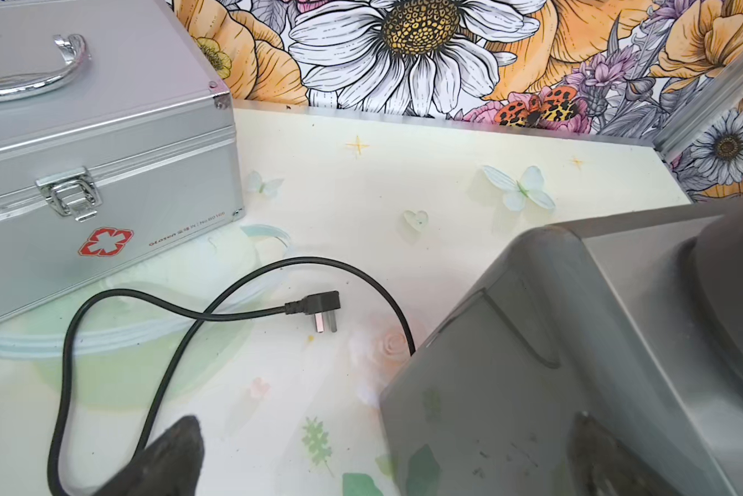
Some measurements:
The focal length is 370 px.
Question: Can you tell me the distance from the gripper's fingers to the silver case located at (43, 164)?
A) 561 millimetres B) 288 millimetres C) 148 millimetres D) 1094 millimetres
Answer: B) 288 millimetres

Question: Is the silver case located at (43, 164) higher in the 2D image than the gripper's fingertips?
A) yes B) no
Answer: A) yes

